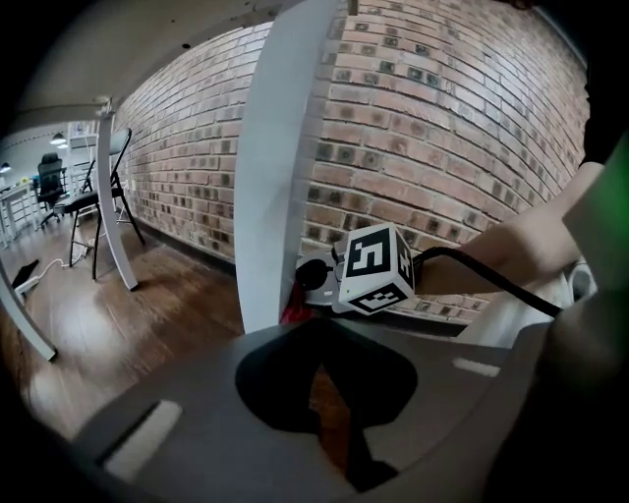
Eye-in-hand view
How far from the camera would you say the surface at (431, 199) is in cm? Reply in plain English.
Looking through the camera, the surface at (431, 199) is about 34.4 cm away.
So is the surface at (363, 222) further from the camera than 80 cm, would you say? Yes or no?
No
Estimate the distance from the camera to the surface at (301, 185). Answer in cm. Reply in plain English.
The surface at (301, 185) is at a depth of 12.0 cm.
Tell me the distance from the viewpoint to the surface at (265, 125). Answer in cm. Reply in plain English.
The surface at (265, 125) sits 7.6 cm from the camera.
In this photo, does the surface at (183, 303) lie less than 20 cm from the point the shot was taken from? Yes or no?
No
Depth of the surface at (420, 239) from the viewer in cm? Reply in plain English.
From where the picture was taken, the surface at (420, 239) is about 39.3 cm away.
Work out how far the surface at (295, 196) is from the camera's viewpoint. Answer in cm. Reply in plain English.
Looking through the camera, the surface at (295, 196) is about 10.9 cm away.
